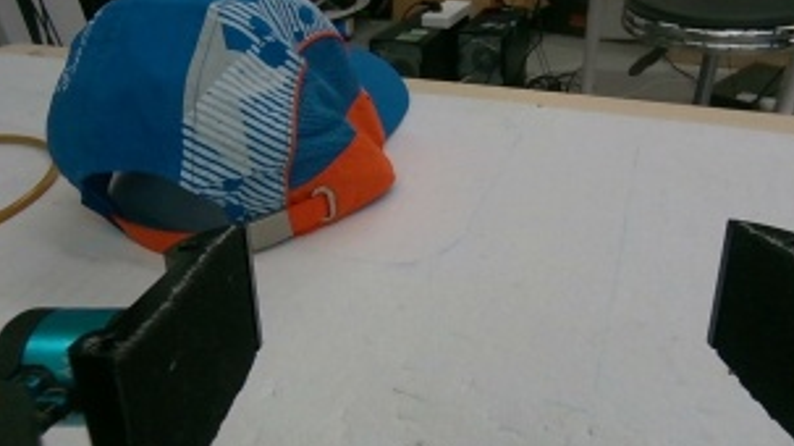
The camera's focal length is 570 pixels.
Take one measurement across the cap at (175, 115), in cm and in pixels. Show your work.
Physical size ≈ 21.5 cm
Opposite edges: (47, 119), (406, 109)
Size in pixels = √((406 − 47)² + (119 − 109)²) = 359 px
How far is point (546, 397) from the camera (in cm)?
19.4
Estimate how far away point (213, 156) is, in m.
0.24
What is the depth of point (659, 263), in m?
0.25
